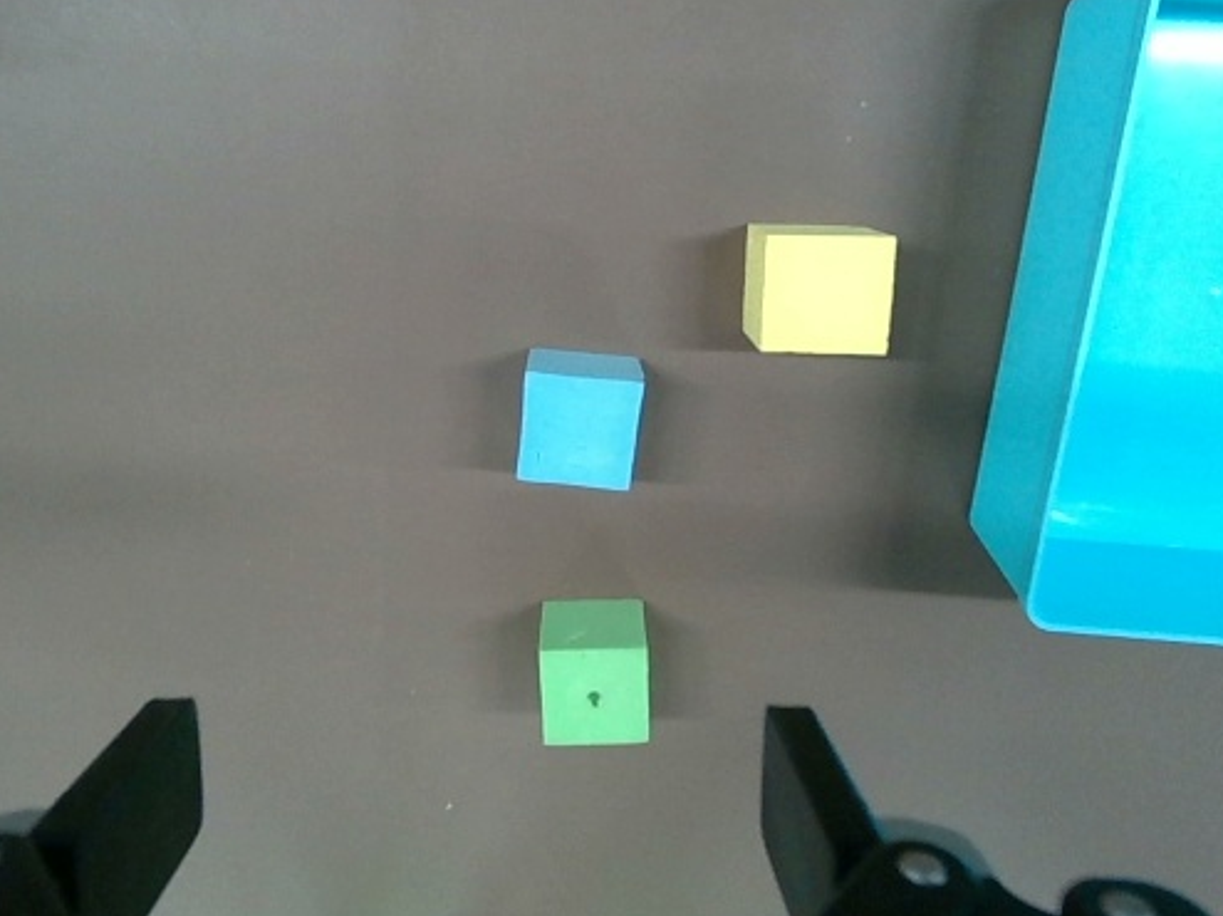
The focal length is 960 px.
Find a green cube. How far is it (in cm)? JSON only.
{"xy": [592, 639], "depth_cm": 53.7}
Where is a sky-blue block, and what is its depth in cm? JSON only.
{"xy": [583, 397], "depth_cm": 49.3}
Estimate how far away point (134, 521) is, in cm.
57.9
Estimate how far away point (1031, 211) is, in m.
0.506
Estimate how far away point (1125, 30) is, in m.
0.415
